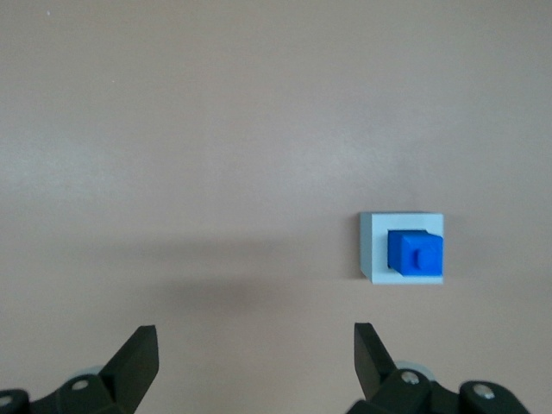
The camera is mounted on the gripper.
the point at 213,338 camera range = 524 mm
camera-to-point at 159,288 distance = 523 mm
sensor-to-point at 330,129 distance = 502 mm
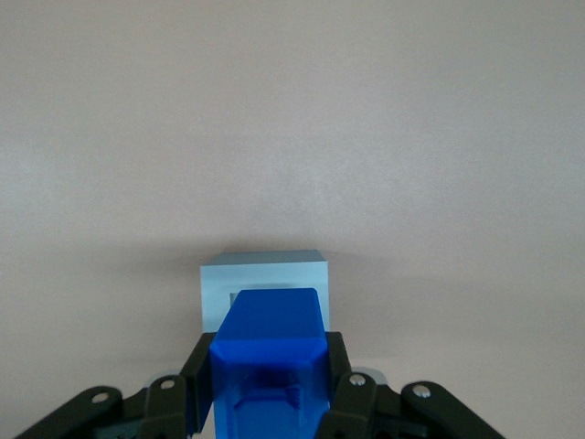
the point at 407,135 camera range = 327 mm
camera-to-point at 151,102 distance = 317 mm
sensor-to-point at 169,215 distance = 321 mm
